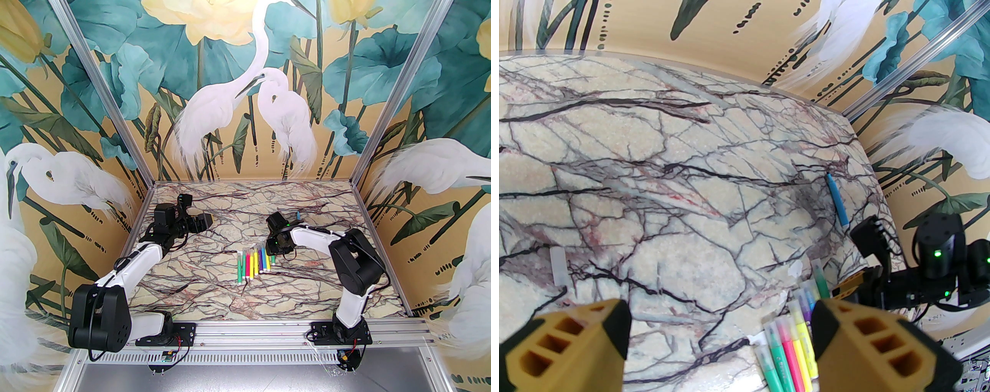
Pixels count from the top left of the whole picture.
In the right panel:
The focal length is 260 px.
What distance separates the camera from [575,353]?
49 millimetres

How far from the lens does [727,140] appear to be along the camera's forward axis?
386mm

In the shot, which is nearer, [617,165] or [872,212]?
[617,165]

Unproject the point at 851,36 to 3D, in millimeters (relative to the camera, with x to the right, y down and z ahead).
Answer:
(305, -359, 458)

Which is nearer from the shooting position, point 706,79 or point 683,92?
point 683,92

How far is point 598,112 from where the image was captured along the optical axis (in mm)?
287

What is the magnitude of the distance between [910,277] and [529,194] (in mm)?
461

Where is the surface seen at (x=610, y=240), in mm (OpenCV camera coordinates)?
(-110, 52, 233)

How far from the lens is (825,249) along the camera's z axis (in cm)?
40.0

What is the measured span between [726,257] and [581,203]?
0.572 feet

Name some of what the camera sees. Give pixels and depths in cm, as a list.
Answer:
- tabletop [651, 172]: 29.3 cm

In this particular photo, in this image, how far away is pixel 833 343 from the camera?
0.229 feet

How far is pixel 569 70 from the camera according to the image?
28.6cm

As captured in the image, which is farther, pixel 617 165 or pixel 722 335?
pixel 617 165

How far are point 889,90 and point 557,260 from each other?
940 mm

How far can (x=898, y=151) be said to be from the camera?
67.0cm

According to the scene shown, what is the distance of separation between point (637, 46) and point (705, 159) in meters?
0.24

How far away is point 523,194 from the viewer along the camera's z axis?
0.652ft
